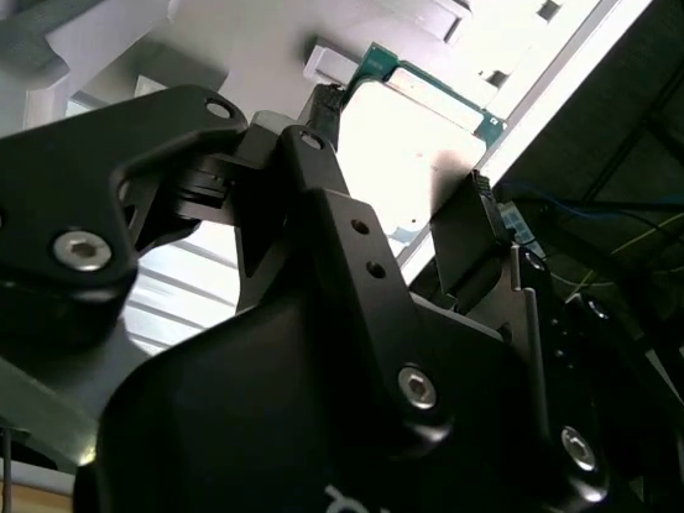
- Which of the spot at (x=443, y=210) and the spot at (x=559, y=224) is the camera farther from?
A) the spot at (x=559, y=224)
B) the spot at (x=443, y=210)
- A
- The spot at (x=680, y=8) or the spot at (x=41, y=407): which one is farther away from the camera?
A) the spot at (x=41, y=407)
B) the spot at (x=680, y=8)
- B
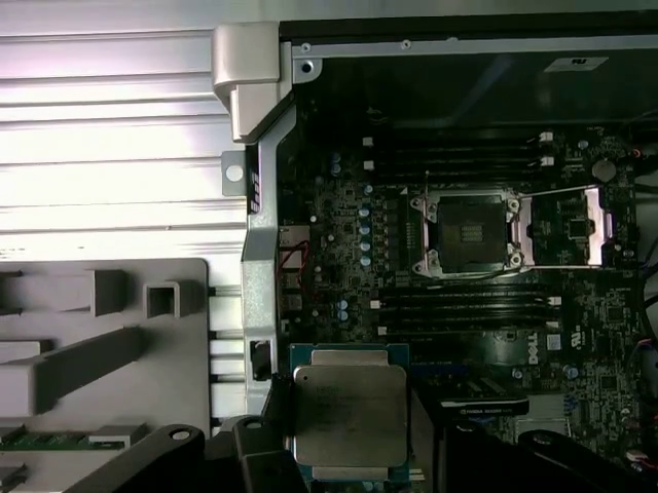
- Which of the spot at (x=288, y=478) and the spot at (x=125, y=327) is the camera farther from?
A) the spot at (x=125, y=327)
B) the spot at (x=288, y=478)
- A
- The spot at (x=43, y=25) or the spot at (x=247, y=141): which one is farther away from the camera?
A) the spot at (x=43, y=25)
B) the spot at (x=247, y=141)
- A
